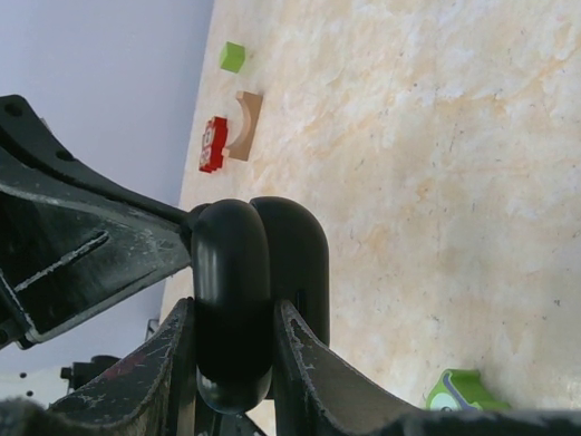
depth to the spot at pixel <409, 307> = 28.6 cm
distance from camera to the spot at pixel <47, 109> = 76.9 cm
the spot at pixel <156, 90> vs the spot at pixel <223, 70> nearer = the spot at pixel <223, 70>
